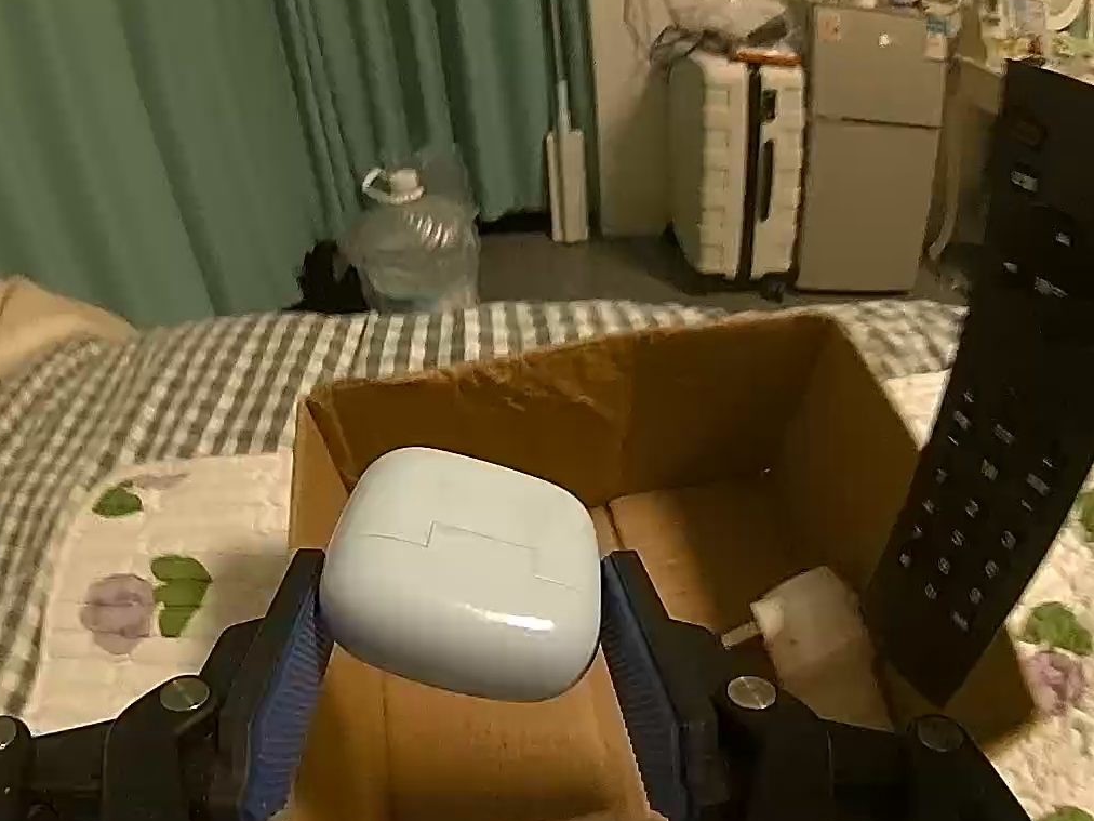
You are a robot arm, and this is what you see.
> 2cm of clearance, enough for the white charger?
Nope
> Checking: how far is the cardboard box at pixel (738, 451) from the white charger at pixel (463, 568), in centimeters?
Approx. 24cm
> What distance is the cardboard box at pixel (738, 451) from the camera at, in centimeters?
Approx. 30cm
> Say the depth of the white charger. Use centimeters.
Approx. 10cm
